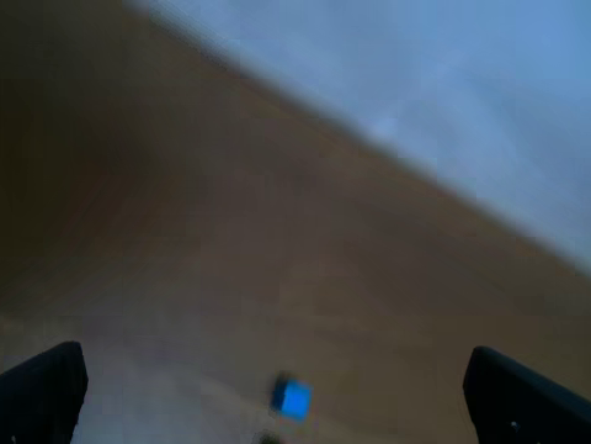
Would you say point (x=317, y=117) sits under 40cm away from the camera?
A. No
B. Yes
A.
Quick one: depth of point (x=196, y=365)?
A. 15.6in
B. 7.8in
A.
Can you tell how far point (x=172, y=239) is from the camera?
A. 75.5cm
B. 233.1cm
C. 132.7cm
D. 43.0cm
D.
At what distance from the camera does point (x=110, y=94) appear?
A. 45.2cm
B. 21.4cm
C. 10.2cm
A.
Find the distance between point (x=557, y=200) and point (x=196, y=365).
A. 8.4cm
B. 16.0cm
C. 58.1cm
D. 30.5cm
C.
